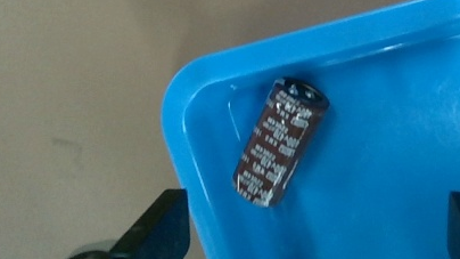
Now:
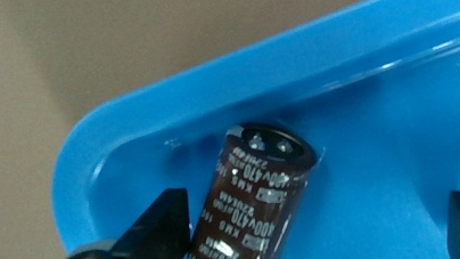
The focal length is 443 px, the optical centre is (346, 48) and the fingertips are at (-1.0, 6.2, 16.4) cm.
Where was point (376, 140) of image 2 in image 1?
[370, 96]
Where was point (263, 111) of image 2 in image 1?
[299, 71]
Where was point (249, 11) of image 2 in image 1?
[294, 5]
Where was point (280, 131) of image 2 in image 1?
[307, 85]
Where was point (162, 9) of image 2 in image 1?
out of view
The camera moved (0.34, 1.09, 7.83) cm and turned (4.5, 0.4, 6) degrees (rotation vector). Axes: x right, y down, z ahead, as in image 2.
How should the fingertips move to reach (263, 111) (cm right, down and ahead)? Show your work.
Same point in image 1: (299, 71)
Lens distortion: small
With the camera's turn undone = (299, 71) rotated by (-4.5, -0.4, -6) degrees = (300, 111)
Disparity in x = 300 − 263 = 37 px
Pixels from centre = 300 − 346 = -46 px
Depth = (focal length × move right − pixels from centre × move ahead) ÷ disparity = (443 × 0.34 − (-46) × 7.83) ÷ 37 = (150.62 − (-360.18)) ÷ 37 = 510.8 ÷ 37 = 13.8 cm
Right of the camera = (x − centre x) × depth ÷ focal length = (263 − 346) × 13.8 ÷ 443 = -2.6 cm
Down from the camera = (y − centre y) × depth ÷ focal length = (111 − 48) × 13.8 ÷ 443 = 2.0 cm
From the fingertips = (right, down, depth) − fingertips = (-2.6, 2.0, 13.8) − (-1.0, 6.2, 16.4) = (-1.6, -4.2, -2.6) cm
Between the fingers? no
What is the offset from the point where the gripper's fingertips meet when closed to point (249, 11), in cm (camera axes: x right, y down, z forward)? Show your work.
Same point in image 1: (294, 5)
Lens distortion: small
With the camera's turn undone = (294, 5) rotated by (-4.5, -0.4, -6) degrees = (289, 46)
Disparity in x = 289 − 249 = 40 px
Pixels from centre = 289 − 346 = -57 px
Depth = (focal length × move right − pixels from centre × move ahead) ÷ disparity = (443 × 0.34 − (-57) × 7.83) ÷ 40 = (150.62 − (-446.31)) ÷ 40 = 596.93 ÷ 40 = 14.9 cm
Right of the camera = (x − centre x) × depth ÷ focal length = (249 − 346) × 14.9 ÷ 443 = -3.3 cm
Down from the camera = (y − centre y) × depth ÷ focal length = (11 − 48) × 14.9 ÷ 443 = -1.2 cm
From the fingertips = (right, down, depth) − fingertips = (-3.3, -1.2, 14.9) − (-1.0, 6.2, 16.4) = (-2.3, -7.4, -1.5) cm
Between the fingers? no
